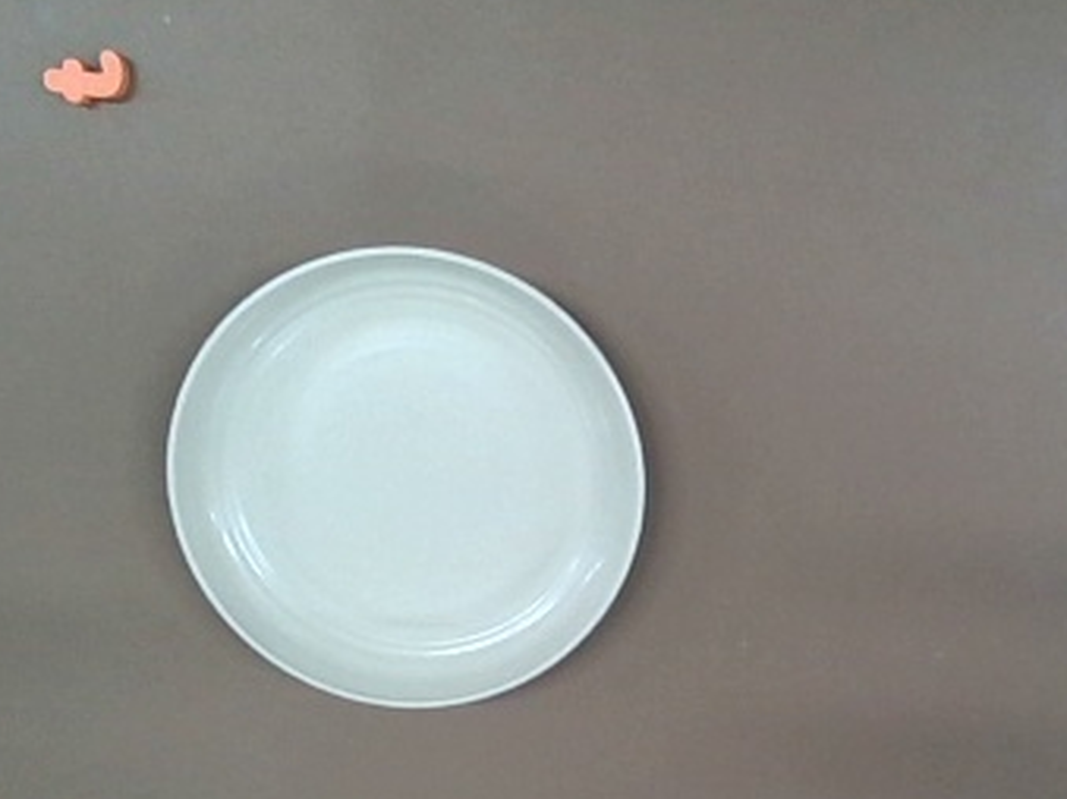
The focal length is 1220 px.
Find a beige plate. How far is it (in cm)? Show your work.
Pixel: (407, 476)
Edge pixels: (168, 476), (646, 476)
Apparent span = 646 − 168 = 478 px
Actual span ≈ 20.1 cm
Depth = focal length × actual span / apparent span = 1220 × 20.1 / 478 = 51.3 cm
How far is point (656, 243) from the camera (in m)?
0.519
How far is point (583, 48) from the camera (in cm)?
49.7
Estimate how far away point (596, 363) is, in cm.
50.9
